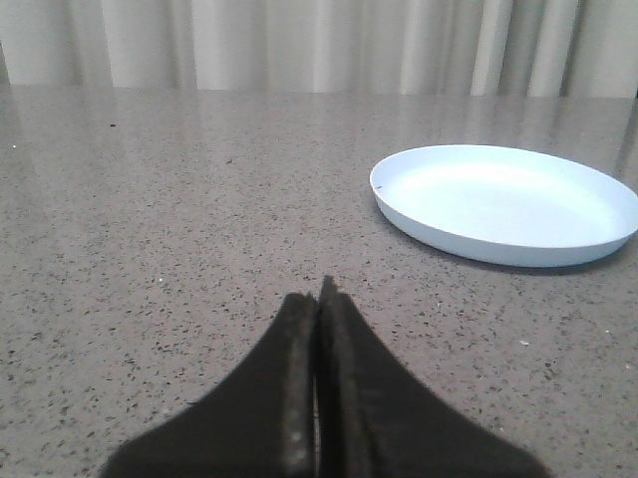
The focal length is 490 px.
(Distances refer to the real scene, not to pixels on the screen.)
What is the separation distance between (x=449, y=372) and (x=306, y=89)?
598 millimetres

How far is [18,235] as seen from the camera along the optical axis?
31.8cm

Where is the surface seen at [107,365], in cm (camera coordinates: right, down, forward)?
(-9.3, 6.5, 21.5)

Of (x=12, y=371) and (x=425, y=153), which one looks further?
(x=425, y=153)

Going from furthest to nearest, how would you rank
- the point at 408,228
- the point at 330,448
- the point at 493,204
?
the point at 493,204, the point at 408,228, the point at 330,448

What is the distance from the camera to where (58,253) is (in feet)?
0.978

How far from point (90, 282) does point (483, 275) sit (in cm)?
22.3

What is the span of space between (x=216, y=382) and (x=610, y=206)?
30.3 centimetres

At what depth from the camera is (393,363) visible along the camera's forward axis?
0.085 metres

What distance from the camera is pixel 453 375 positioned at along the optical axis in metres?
0.213

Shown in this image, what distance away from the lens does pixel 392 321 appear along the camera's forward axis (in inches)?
9.64

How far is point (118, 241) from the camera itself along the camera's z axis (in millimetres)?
313

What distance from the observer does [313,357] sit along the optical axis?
0.311ft

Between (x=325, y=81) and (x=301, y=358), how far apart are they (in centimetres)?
68.6

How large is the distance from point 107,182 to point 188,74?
1.283 feet

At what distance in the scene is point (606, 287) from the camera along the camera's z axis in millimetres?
277

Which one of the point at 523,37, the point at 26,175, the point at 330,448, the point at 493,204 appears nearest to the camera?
the point at 330,448

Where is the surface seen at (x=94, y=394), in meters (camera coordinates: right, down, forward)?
(-0.091, 0.072, 0.200)

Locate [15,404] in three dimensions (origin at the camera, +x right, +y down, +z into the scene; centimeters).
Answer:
(-12.0, 7.4, 19.4)

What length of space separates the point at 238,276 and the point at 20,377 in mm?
112

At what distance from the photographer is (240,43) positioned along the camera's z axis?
71.5cm

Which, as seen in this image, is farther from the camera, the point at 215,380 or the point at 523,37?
the point at 523,37

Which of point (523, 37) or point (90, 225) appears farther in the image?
point (523, 37)
